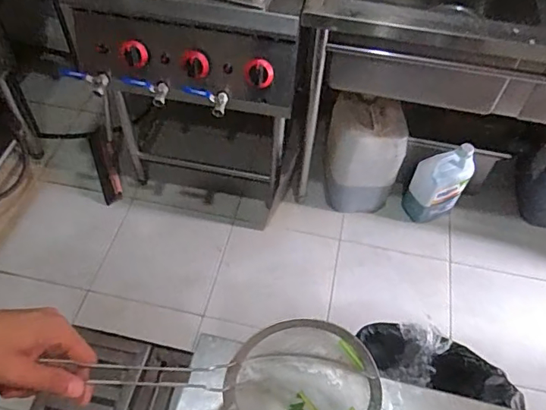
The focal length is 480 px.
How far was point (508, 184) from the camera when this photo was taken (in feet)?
5.540

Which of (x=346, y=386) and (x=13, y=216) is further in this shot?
(x=13, y=216)

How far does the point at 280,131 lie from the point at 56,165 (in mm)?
936

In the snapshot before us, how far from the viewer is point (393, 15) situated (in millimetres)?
1156

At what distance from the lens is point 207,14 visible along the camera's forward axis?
3.763 ft

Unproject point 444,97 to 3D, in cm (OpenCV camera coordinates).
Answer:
(47.9, -29.9, 133.8)

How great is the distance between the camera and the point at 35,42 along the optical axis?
1.976m

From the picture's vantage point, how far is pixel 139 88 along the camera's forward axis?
1.295 metres

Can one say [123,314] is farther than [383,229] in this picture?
No

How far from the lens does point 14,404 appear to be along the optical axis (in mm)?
1389

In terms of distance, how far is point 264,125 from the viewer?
6.657ft

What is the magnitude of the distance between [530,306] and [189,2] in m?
1.410

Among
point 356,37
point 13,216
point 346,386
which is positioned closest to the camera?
point 346,386

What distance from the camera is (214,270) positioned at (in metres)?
1.639

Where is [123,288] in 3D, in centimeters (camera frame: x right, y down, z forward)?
(-50.1, 27.9, 161.4)

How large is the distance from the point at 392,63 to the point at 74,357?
1.067m

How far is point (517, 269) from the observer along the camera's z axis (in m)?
1.660

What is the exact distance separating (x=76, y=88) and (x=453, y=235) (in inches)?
64.42

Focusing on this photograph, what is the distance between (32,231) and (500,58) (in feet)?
5.131

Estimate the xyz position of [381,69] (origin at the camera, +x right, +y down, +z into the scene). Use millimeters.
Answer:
(291, -361, 1282)

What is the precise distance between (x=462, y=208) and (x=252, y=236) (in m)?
0.788

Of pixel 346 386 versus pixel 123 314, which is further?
pixel 123 314

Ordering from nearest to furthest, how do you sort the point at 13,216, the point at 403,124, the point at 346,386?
the point at 346,386
the point at 403,124
the point at 13,216
